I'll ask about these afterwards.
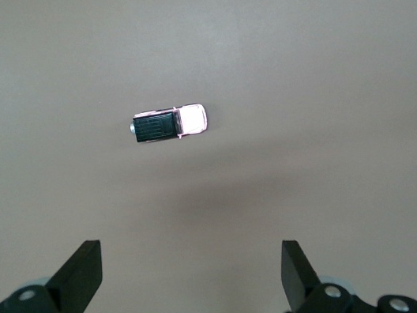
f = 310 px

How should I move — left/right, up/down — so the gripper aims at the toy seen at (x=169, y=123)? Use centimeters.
Left by 6.4 cm / up by 4.2 cm.
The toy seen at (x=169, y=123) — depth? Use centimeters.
53.1 cm.
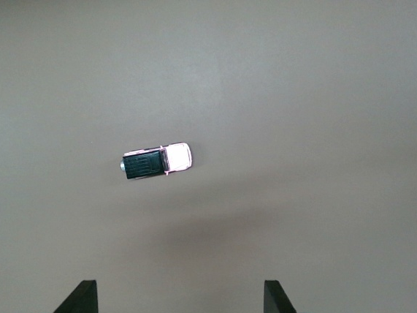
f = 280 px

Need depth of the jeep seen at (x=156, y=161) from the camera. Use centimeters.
52.8 cm.
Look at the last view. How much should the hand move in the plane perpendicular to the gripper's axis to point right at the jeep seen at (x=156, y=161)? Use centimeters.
Left by 7.0 cm / up by 6.1 cm.
